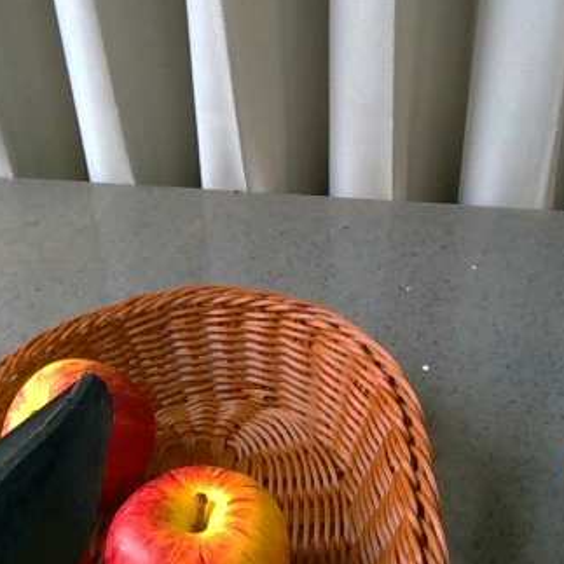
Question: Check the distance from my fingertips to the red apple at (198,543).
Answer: about 18.9 cm

